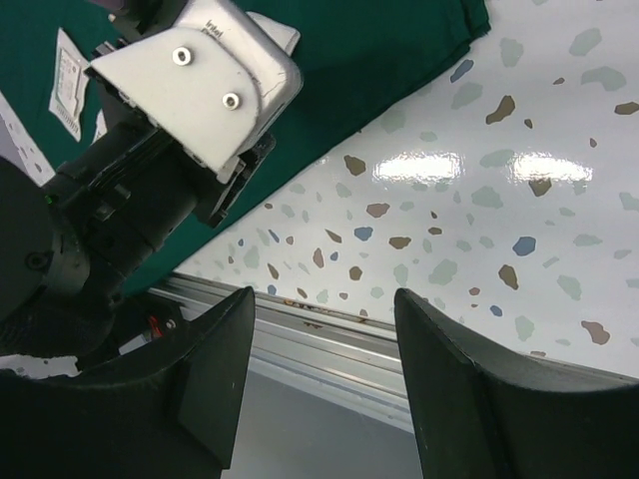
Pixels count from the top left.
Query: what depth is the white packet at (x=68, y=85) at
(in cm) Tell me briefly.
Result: It's about 46.5cm away.
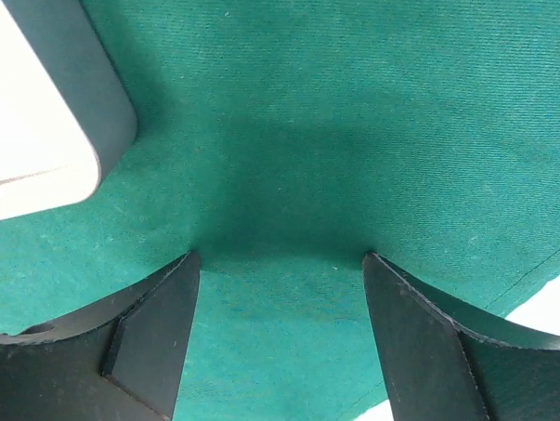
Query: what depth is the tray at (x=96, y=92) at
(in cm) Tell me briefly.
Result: It's about 9.5cm away.
